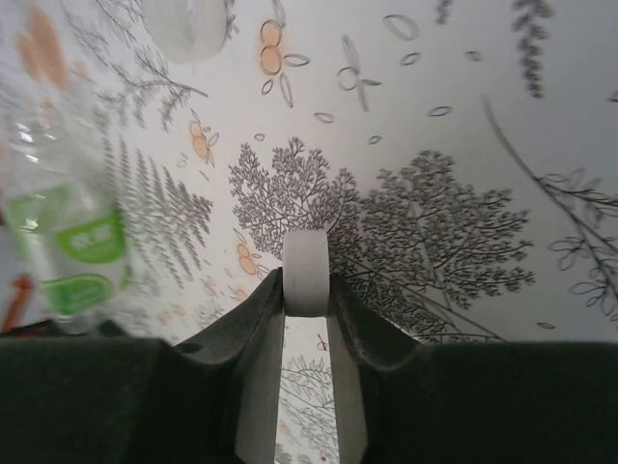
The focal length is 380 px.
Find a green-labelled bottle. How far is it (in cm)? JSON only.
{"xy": [72, 232], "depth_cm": 24.5}
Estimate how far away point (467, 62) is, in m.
0.089
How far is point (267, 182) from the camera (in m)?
0.153
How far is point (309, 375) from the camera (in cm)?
19.0
